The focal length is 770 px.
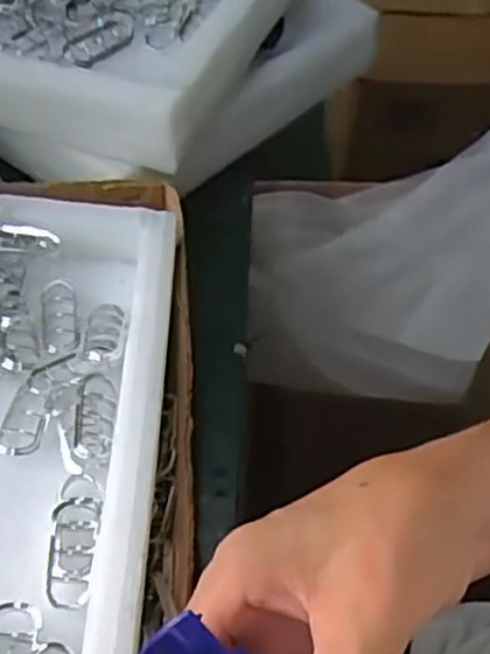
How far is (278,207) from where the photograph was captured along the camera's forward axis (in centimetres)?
113.6

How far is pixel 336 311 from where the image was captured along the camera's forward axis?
0.977 m

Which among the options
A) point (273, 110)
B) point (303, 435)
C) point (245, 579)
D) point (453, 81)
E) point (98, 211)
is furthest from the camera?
point (453, 81)

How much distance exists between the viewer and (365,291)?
1058 mm

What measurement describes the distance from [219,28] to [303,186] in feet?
2.001

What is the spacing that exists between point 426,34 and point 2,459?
4.752ft

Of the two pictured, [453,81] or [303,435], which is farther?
[453,81]

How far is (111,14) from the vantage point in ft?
1.874

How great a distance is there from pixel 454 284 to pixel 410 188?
160 mm

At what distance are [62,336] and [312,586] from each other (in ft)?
0.741

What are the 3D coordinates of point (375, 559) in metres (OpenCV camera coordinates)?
(0.041, 0.072, 0.232)

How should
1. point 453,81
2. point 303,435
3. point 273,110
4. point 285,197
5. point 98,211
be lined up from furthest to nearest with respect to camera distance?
point 453,81 > point 285,197 > point 303,435 > point 273,110 > point 98,211

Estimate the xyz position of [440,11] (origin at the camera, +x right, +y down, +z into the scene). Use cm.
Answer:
(36.6, -57.6, 164.3)

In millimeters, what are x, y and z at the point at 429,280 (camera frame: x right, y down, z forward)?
(249, -55, 1095)

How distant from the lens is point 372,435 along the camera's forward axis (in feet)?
2.845

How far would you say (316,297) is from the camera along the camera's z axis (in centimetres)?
98.5

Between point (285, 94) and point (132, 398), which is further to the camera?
point (285, 94)

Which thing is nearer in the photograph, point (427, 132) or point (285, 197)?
point (285, 197)

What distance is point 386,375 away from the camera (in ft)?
2.940

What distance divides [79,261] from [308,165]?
1302 mm

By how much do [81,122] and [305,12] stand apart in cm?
24.6

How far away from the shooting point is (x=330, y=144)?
167.1 centimetres

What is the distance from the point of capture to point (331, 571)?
24.0 centimetres
